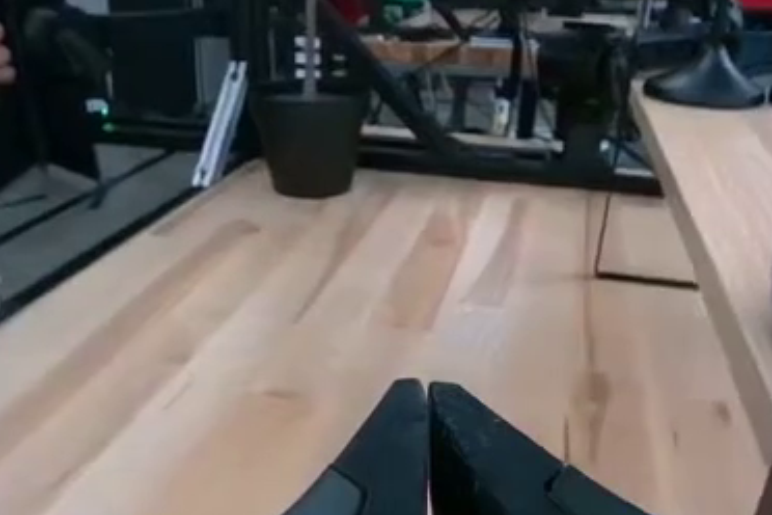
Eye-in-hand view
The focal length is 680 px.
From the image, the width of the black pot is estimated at 9.1 centimetres.
